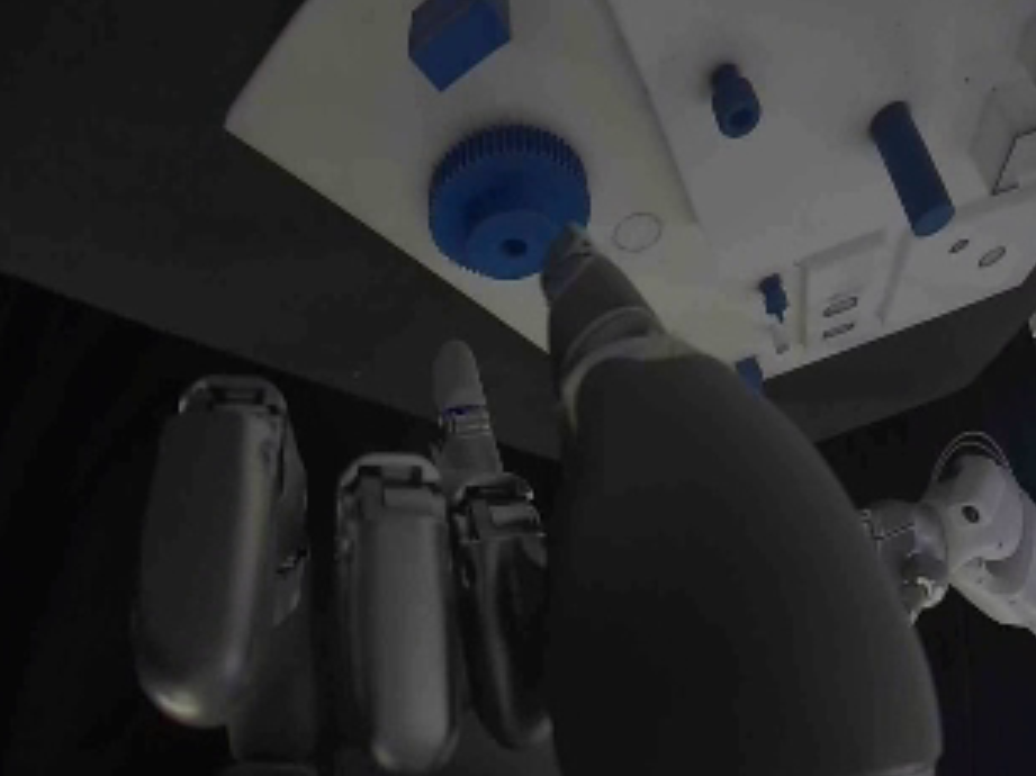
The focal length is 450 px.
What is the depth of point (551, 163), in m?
0.14
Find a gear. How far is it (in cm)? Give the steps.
Pixel: (494, 194)
Edge pixels: (449, 255), (561, 143)
Apparent size = sqrt((561 - 449)**2 + (255 - 143)**2) = 158 px
Real size ~ 5.3 cm
Depth = focal length * real size / apparent size = 450 * 5.3 / 158 = 15.1 cm
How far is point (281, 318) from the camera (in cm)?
20.7
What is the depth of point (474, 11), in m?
0.08
